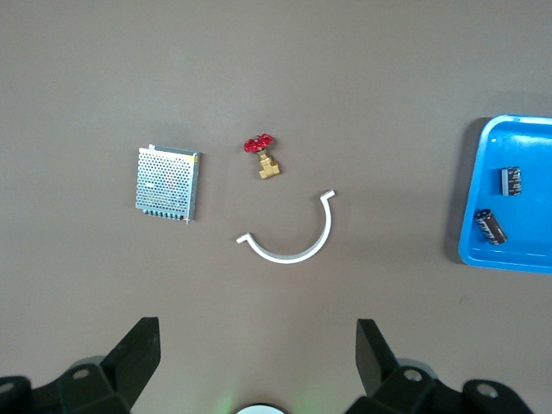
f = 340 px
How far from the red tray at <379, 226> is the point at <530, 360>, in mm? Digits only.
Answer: not in view
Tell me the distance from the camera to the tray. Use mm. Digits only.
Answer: 604
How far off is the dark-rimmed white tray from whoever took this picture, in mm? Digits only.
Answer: not in view
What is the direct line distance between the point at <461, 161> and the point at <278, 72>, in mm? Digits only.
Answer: 361
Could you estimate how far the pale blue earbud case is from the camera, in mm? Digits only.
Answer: not in this picture
